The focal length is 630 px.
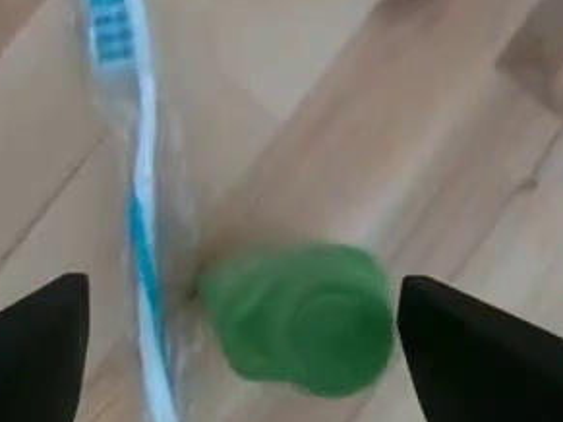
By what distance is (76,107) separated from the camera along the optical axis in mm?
195

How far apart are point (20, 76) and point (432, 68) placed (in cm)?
13.6

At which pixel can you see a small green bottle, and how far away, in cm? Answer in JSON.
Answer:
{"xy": [298, 318], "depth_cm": 11.8}

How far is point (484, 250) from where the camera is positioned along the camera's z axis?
221 mm

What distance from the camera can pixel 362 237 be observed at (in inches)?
8.37

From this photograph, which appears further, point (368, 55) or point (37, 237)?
point (368, 55)

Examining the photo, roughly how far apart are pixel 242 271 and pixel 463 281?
2.93 inches

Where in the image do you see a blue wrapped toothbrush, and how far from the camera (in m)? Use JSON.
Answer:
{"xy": [140, 229], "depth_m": 0.194}

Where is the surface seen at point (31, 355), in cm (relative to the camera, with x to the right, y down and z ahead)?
(-3.1, 1.8, 7.4)

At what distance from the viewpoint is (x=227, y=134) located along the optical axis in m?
0.204

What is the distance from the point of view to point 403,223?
0.707 feet

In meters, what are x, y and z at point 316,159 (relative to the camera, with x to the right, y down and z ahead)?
(0.010, -0.017, 0.210)

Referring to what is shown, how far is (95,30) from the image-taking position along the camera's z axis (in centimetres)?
19.4

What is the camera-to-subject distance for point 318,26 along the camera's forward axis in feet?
0.692

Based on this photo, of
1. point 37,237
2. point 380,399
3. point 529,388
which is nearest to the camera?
point 529,388

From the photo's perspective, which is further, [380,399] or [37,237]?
[380,399]

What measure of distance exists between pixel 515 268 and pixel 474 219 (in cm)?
2.1

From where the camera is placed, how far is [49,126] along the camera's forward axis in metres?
0.193

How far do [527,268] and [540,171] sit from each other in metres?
0.033
